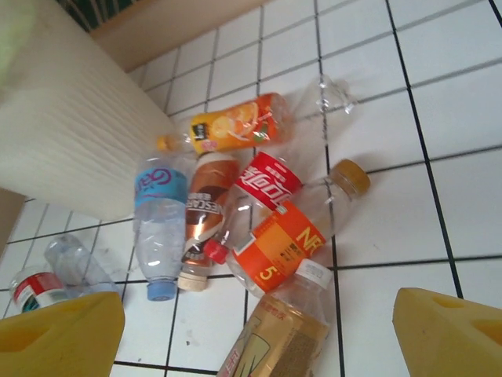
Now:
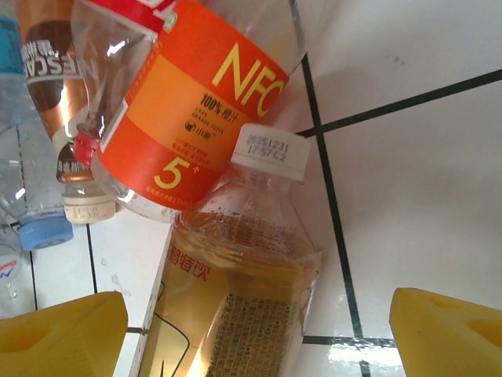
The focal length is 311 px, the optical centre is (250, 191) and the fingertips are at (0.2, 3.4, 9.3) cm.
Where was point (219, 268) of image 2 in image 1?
[290, 316]
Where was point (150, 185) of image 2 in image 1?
[257, 275]
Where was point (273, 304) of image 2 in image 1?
[309, 338]
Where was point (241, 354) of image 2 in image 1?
[291, 359]
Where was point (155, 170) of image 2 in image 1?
[261, 269]
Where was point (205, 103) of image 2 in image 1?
[291, 246]
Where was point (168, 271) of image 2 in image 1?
[264, 314]
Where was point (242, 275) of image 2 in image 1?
[299, 321]
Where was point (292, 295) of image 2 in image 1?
[317, 336]
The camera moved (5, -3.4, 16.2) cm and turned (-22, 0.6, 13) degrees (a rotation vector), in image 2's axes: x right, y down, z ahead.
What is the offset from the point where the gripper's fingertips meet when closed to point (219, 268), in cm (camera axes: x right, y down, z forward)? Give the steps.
In image 1: (290, 316)
Lens distortion: small
Without the rotation = (290, 316) rotated by (22, -0.6, -13) degrees = (296, 181)
Disparity in y = 181 - 268 = -87 px
Pixels from centre = 181 - 191 = -10 px
Depth = (focal length * move down - pixels from centre * move ahead) / disparity = (311 * (-3.4) - (-10) * 16.2) / (-87) = (-1057.4 - (-162)) / (-87) = -895.4 / (-87) = 10.3 cm
Right of the camera = (x - centre x) * depth / focal length = (219 - 250) * 10.3 / 311 = -1.0 cm
Down from the camera = (y - centre y) * depth / focal length = (268 - 191) * 10.3 / 311 = 2.6 cm
From the fingertips = (right, down, depth) - fingertips = (-1.0, 2.6, 10.3) - (0.2, 3.4, 9.3) = (-1.2, -0.8, 1.0) cm
Between the fingers? maybe
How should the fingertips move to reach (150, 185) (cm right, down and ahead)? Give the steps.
In image 1: (257, 275)
Lens distortion: small
Without the rotation = (257, 275) rotated by (22, -0.6, -13) degrees = (258, 151)
Disparity in x = 258 - 150 = 108 px
Pixels from centre = 258 - 250 = 8 px
Depth = (focal length * move right - pixels from centre * move ahead) / disparity = (311 * 5 - 8 * 16.2) / 108 = (1555 - 129.6) / 108 = 1425.4 / 108 = 13.2 cm
Right of the camera = (x - centre x) * depth / focal length = (150 - 250) * 13.2 / 311 = -4.2 cm
Down from the camera = (y - centre y) * depth / focal length = (185 - 191) * 13.2 / 311 = -0.3 cm
From the fingertips = (right, down, depth) - fingertips = (-4.2, -0.3, 13.2) - (0.2, 3.4, 9.3) = (-4.4, -3.7, 3.9) cm
Between the fingers? no
